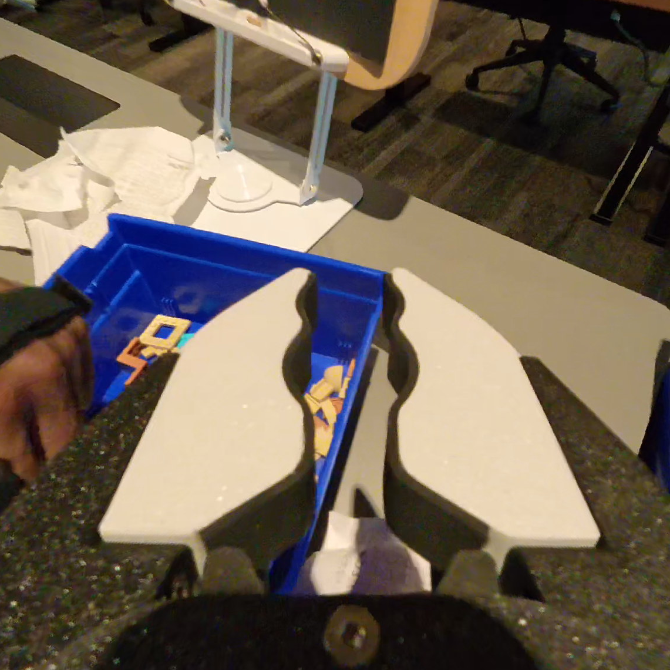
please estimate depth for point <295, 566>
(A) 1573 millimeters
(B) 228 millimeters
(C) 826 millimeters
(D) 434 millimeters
(B) 228 millimeters
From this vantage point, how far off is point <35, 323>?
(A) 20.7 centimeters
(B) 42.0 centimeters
(A) 20.7 centimeters
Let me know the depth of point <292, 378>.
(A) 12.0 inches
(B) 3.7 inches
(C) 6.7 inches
(B) 3.7 inches
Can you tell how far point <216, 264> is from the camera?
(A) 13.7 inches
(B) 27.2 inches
(A) 13.7 inches
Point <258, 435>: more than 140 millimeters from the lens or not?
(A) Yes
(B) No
(B) No
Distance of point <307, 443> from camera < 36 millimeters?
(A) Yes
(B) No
(B) No
